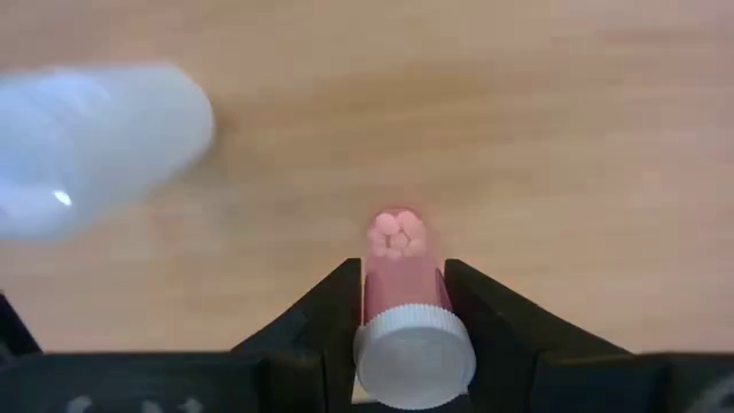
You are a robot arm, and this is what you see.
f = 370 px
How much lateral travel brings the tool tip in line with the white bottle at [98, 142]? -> For the white bottle at [98, 142]: 6.5 cm left.
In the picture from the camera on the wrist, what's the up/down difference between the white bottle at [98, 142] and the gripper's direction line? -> Roughly 4.3 cm up.
